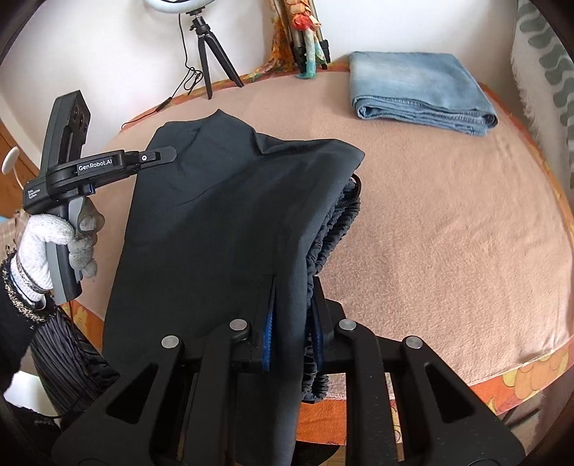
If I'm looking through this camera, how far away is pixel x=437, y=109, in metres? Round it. 0.23 metres
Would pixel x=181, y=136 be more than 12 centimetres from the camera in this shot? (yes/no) yes
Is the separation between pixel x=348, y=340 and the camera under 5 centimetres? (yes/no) no
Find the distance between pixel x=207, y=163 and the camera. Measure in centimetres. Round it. 22 centimetres
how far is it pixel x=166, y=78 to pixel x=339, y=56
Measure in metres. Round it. 0.50 metres
